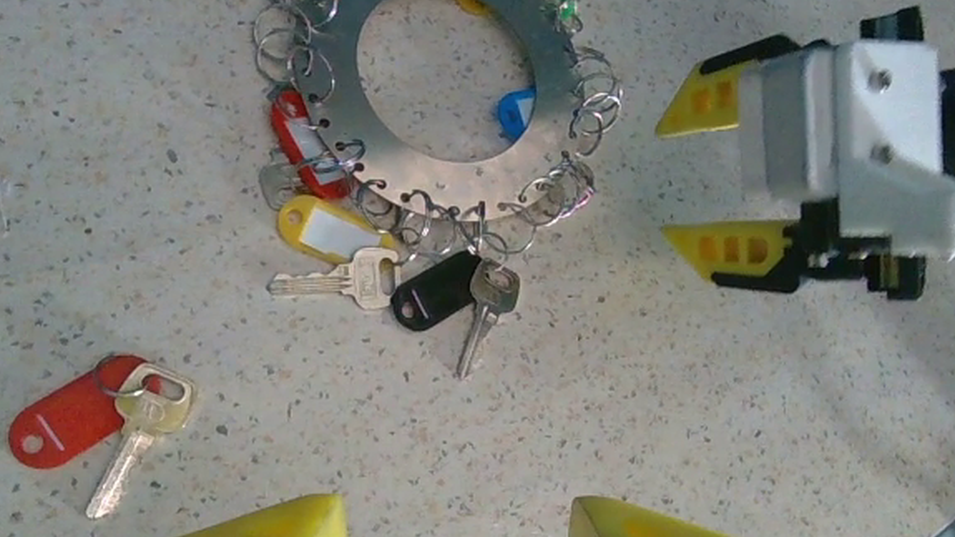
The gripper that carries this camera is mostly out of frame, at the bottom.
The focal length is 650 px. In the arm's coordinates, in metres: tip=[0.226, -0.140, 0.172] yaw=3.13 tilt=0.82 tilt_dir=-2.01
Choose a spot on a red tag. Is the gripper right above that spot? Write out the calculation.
Red tag: pixel (63, 424)
Spot straight below the gripper: (283, 483)
Error right in the image: about -0.074 m
Error up in the image: about 0.019 m
Image right, in the arm's axes = (cos(yaw), sin(yaw)) = (cos(3.13), sin(3.13)) = (-1.000, 0.012)
Image up, in the arm's axes = (-sin(yaw), cos(yaw)) = (-0.012, -1.000)
Move = error right * image right + error up * image up = -0.074 * (-1.000, 0.012) + 0.019 * (-0.012, -1.000) = (0.074, -0.020) m
New position = tip + move = (0.226, -0.140) + (0.074, -0.020) = (0.300, -0.160) m
Distance to move = sqrt(0.074^2 + (-0.020)^2) = 0.077 m
Lined up (within 0.02 m)? 0.077 >= 0.02, so no
